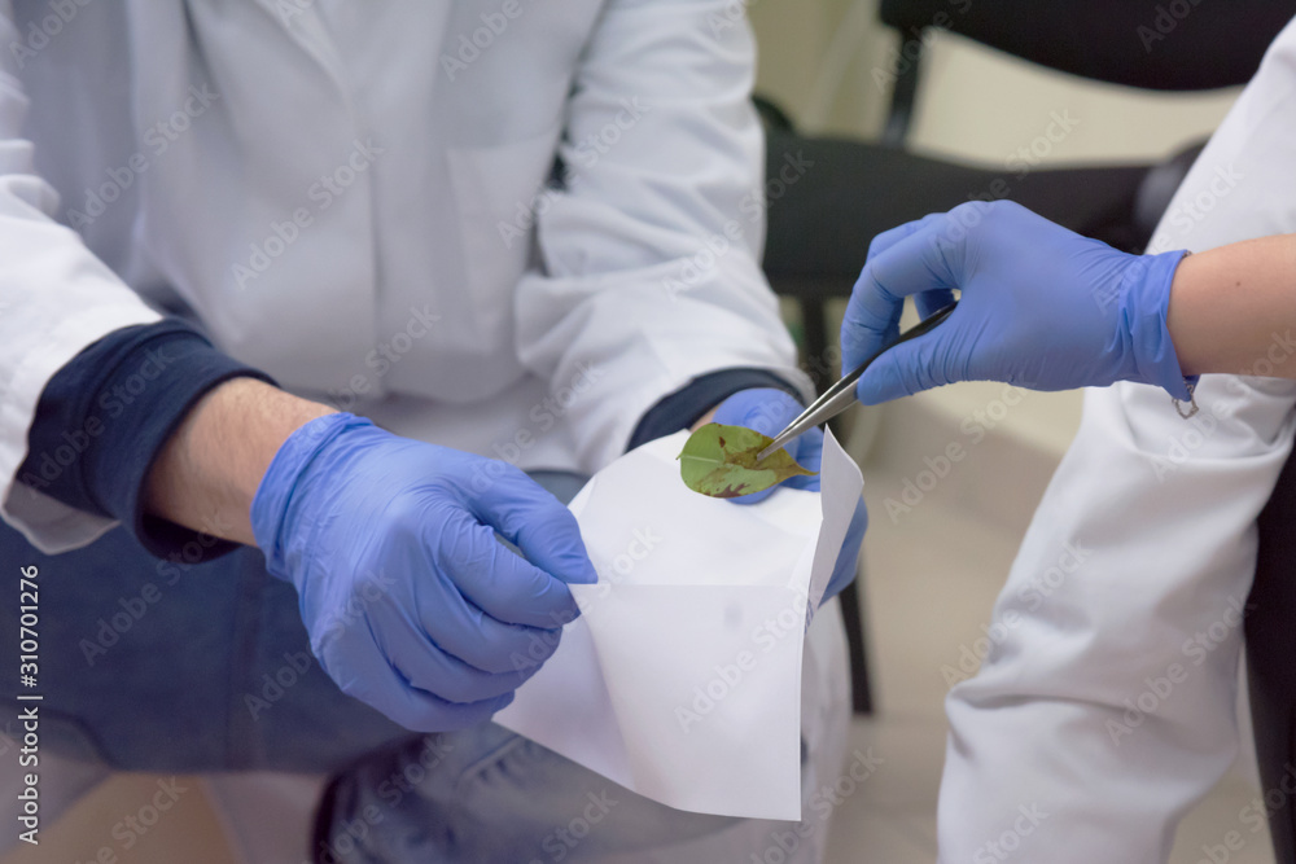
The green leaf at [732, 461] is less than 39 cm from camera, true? No.
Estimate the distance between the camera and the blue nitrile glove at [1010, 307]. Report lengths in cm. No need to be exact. 67 cm.
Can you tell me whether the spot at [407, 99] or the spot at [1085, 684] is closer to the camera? The spot at [1085, 684].
